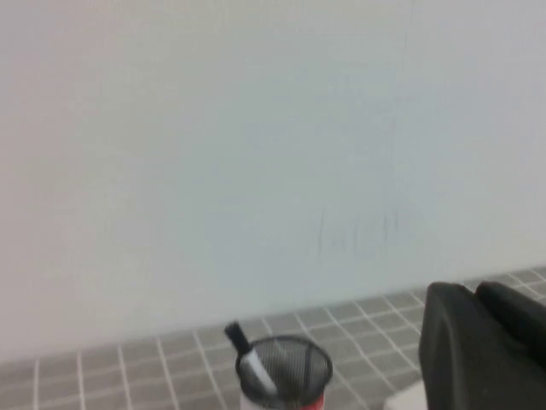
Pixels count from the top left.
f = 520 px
### What distance separates the holder located at (288, 368) from the camera? Round it. Say it as you would aloud.
Twenty inches

### How much more depth does the spot at (55, 310) have than the pen located at (239, 338)? Round it. Say it as you would aloud.
Five inches

### Would you say the spot at (519, 360) is behind the spot at (200, 161), depth-wise, from the camera's view? (Y/N)
N

